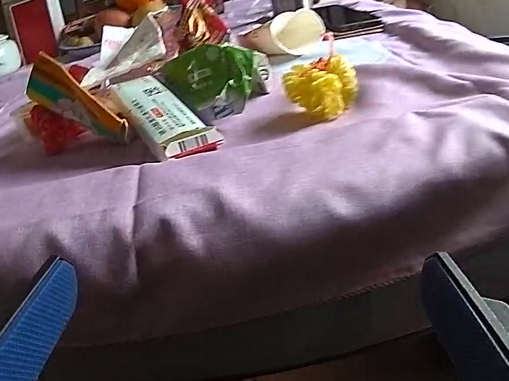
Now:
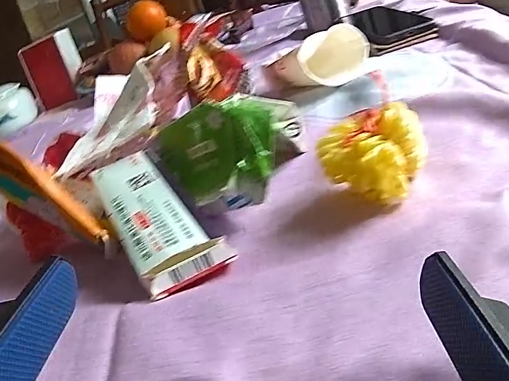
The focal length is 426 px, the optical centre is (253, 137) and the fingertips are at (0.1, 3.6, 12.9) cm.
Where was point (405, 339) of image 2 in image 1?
[336, 170]
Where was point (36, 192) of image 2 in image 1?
[68, 94]
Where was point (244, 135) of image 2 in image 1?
[235, 64]
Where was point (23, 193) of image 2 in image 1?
[56, 95]
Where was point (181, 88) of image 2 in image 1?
[178, 38]
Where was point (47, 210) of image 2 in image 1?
[73, 109]
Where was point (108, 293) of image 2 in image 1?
[125, 162]
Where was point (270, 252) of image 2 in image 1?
[247, 139]
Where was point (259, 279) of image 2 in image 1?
[241, 147]
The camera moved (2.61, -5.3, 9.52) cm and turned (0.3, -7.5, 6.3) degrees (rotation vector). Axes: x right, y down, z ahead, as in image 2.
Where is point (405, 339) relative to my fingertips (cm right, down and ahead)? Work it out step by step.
Same point in image 1: (336, 170)
Lens distortion: too large to triangulate
Depth ≈ 12.1 cm
Right of the camera ≈ 4.9 cm
Down from the camera ≈ 6.6 cm
Offset = (right, down, depth) − fingertips = (4.9, 6.6, 12.1) − (0.1, 3.6, 12.9) = (4.8, 3.0, -0.8) cm
Between the fingers? no
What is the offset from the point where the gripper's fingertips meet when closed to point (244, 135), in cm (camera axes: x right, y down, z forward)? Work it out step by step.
Same point in image 1: (235, 64)
Lens distortion: small
With the camera's turn undone = (235, 64) rotated by (-0.3, 7.5, -6.3) degrees = (283, 66)
Disparity in y = 66 − 135 = -69 px
Pixels from centre = 66 − 137 = -71 px
Depth = (focal length × move down − pixels from centre × move ahead) / disparity = (426 × (-5.3) − (-71) × 9.52) / (-69) = (-2257.8 − (-675.92)) / (-69) = -1581.88 / (-69) = 22.9 cm
Right of the camera = (x − centre x) × depth / focal length = (244 − 253) × 22.9 / 426 = -0.5 cm
Down from the camera = (y − centre y) × depth / focal length = (135 − 137) × 22.9 / 426 = -0.1 cm
Offset = (right, down, depth) − fingertips = (-0.5, -0.1, 22.9) − (0.1, 3.6, 12.9) = (-0.6, -3.7, 10.0) cm
Between the fingers? no
